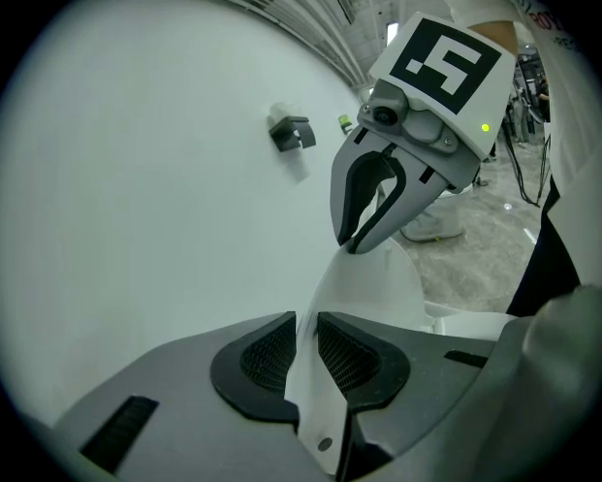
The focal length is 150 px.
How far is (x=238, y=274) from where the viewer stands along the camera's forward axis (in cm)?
35.7

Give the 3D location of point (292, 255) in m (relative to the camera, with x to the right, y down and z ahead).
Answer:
(-0.031, 0.051, 0.512)

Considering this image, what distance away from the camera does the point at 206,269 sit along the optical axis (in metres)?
0.299

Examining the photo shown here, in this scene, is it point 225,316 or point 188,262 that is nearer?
point 188,262

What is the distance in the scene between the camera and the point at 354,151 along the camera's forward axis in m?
0.121

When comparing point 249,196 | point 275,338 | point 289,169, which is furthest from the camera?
point 289,169

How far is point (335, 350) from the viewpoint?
0.277 feet

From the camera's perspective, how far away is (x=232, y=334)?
7.0 cm

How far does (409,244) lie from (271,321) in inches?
53.29

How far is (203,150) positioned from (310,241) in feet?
1.570

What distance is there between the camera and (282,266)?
0.473 metres

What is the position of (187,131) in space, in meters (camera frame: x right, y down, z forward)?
(-0.292, -0.280, 0.269)

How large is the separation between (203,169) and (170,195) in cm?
10.6

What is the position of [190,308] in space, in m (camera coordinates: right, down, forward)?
(-0.236, 0.145, 0.256)

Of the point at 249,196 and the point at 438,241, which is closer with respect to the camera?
the point at 249,196

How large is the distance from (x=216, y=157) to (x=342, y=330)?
45.4 centimetres

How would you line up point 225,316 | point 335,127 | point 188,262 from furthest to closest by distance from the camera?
point 335,127, point 225,316, point 188,262

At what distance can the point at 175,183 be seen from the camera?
258mm

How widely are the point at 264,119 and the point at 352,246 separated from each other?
0.618 m

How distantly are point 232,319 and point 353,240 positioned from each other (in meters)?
0.348

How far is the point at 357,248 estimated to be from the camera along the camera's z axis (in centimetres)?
13.6

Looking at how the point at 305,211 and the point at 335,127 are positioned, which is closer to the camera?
the point at 305,211

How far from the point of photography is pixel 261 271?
41.0 cm
